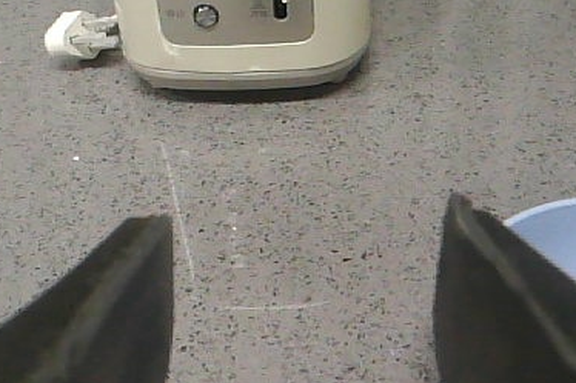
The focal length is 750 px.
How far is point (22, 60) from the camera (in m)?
0.494
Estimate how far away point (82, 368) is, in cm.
7.9
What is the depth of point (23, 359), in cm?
7.5
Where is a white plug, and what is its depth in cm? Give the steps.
Pixel: (77, 36)
Edge pixels: (82, 11), (82, 59)
Apparent span = 59 - 11 = 48 px
Real span ~ 3.0 cm
Depth = focal length * real span / apparent span = 750 * 3.0 / 48 = 46.9 cm
